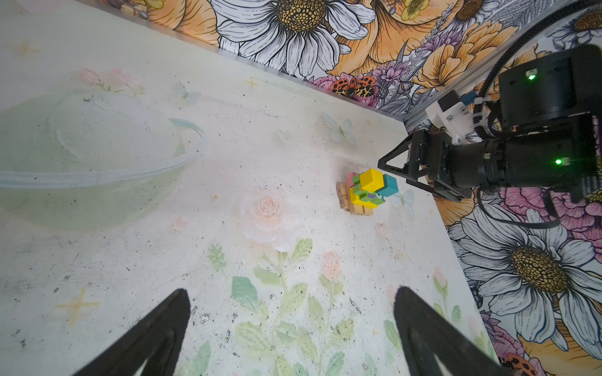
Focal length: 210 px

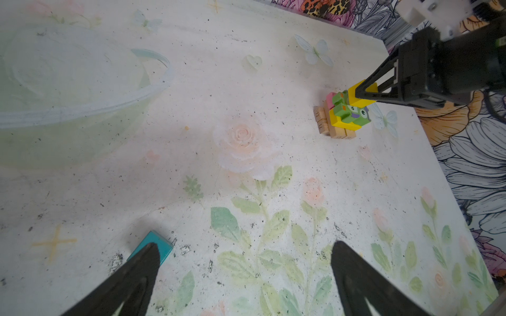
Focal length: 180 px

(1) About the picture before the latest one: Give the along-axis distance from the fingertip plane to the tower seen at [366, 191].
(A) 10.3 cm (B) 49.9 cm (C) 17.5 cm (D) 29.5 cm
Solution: D
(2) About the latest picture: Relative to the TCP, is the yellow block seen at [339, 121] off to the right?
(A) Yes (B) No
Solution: A
